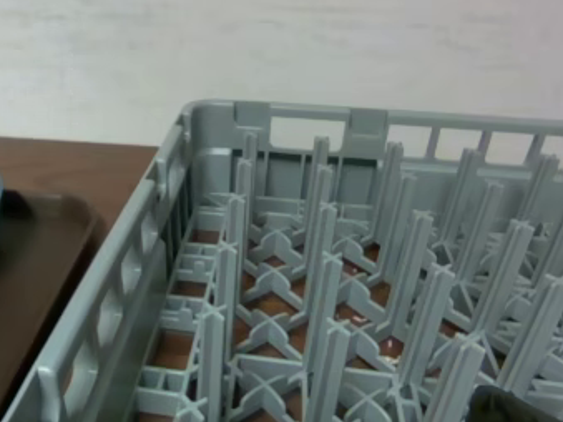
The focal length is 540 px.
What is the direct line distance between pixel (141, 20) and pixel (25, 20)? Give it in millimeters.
127
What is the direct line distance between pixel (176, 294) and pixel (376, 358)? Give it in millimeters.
137
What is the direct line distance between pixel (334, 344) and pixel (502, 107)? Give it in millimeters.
442
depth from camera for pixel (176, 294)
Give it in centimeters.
36.9
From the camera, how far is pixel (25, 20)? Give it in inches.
21.4
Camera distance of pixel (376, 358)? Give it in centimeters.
33.2
